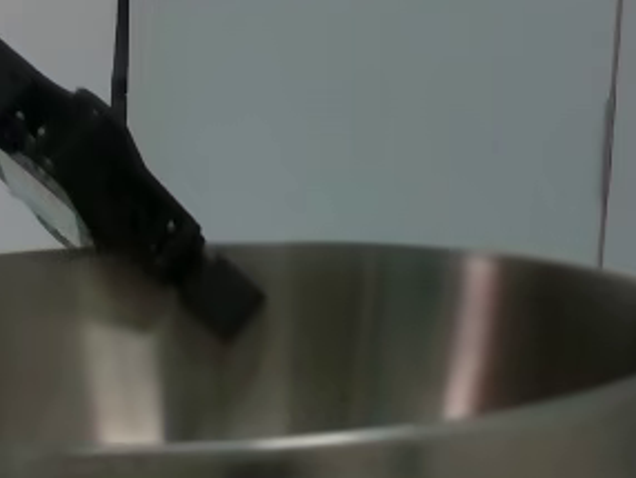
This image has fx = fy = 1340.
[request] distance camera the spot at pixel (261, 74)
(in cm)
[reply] Estimated at 81.7 centimeters.
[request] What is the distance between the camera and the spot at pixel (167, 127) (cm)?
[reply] Roughly 88.9 centimeters from the viewpoint.
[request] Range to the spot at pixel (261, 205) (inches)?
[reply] Approximately 32.4 inches.
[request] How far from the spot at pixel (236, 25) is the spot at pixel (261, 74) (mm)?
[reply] About 39 millimeters apart.
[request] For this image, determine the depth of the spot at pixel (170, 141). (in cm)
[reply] It's 88.8 centimeters away.
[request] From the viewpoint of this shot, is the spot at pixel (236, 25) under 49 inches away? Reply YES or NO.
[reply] YES
